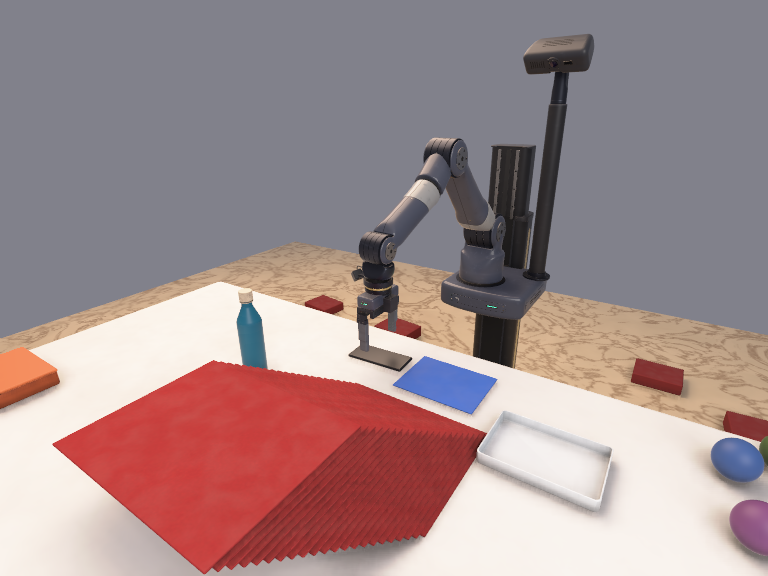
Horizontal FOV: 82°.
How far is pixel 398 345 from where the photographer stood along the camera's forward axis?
116.6cm

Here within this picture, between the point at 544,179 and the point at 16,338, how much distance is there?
3.234 meters

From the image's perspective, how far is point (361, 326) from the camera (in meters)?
1.010

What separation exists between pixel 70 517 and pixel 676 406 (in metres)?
2.368

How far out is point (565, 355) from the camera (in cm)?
255.1

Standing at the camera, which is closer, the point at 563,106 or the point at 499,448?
the point at 499,448

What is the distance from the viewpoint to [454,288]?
1443 mm

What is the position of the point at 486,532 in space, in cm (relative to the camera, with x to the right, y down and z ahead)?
(15.0, 35.9, 64.8)

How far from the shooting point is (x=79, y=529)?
65.8 cm

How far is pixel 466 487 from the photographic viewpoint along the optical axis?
72.5 centimetres

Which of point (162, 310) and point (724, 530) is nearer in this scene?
point (724, 530)

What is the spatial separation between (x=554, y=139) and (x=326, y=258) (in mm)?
3135

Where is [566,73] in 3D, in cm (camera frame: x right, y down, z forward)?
(52.2, -61.3, 126.3)

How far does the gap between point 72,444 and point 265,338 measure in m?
0.566

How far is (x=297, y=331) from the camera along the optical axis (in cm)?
124.5

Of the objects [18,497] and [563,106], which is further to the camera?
[563,106]

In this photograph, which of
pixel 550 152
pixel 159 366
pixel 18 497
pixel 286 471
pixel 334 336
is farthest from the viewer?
pixel 550 152

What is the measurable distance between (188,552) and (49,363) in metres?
0.855

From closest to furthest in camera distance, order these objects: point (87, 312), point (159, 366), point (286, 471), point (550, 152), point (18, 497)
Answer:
point (286, 471) < point (18, 497) < point (159, 366) < point (550, 152) < point (87, 312)

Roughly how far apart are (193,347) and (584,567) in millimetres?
985

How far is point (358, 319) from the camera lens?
39.62 inches

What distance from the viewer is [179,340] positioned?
1201 mm

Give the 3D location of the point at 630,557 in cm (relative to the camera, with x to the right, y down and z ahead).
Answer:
(34.0, 37.2, 61.0)
